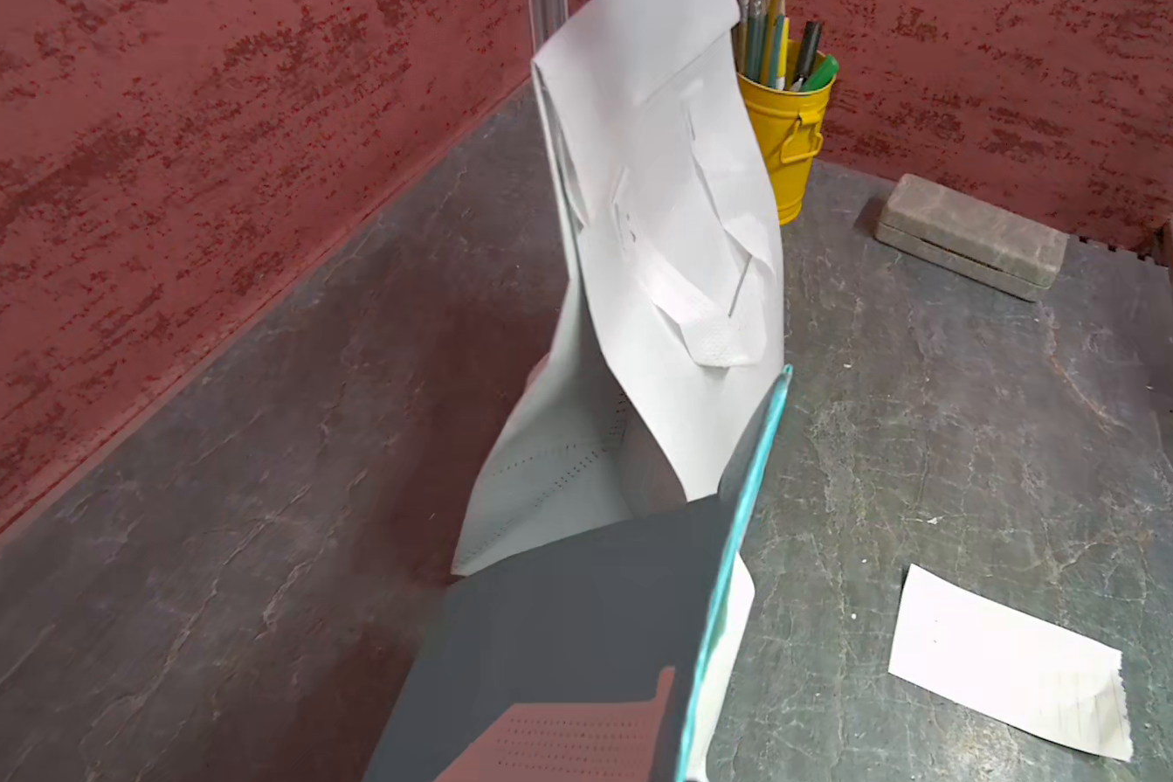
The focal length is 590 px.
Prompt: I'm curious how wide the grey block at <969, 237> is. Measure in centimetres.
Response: 7.2 cm

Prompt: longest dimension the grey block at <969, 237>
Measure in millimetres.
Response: 163 mm

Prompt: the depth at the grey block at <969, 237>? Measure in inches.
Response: 21.0 in

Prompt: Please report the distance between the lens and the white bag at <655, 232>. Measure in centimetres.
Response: 25.1 cm

